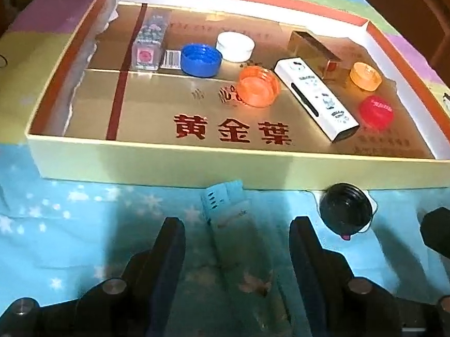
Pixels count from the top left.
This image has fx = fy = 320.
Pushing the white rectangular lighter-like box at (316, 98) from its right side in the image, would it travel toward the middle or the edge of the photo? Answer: the middle
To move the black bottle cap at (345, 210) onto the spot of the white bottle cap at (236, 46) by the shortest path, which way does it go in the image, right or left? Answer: left
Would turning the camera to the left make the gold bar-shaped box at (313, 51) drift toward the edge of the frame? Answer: yes
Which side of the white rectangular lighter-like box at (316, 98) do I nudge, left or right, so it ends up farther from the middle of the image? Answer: left
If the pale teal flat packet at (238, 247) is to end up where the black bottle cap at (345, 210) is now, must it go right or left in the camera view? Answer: right
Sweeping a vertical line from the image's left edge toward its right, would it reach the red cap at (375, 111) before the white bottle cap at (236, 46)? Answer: no
